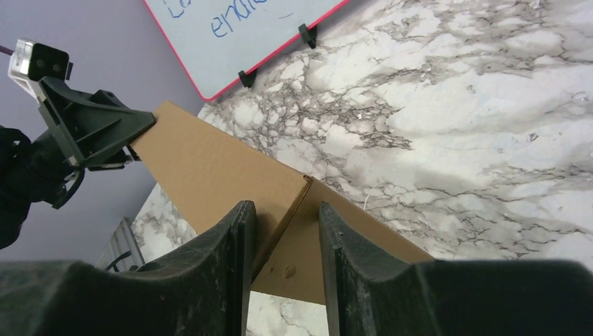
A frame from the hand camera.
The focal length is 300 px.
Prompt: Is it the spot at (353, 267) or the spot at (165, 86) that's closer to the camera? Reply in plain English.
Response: The spot at (353, 267) is the nearer one.

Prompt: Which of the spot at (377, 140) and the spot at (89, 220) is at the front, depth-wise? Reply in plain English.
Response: The spot at (377, 140), by the look of it.

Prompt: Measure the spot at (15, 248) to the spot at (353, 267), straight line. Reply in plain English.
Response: Just about 0.856 m.

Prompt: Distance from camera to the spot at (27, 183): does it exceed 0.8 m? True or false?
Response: false

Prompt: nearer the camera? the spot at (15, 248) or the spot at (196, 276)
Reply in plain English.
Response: The spot at (196, 276) is closer.

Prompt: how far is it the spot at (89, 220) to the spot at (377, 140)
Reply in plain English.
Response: roughly 0.700 m

